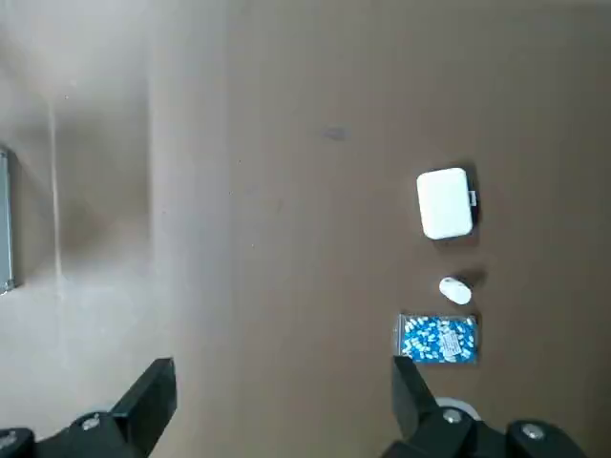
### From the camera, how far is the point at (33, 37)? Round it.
Approximately 59 cm.

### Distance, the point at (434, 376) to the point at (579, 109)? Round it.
My estimate is 51 cm.

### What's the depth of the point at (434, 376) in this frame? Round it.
It's 65 cm away.

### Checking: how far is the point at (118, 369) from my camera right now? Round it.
Approximately 65 cm.

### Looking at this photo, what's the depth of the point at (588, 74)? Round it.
I'd say 60 cm.

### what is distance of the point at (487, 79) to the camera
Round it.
That's 60 cm.

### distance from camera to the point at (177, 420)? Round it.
Its depth is about 66 cm.

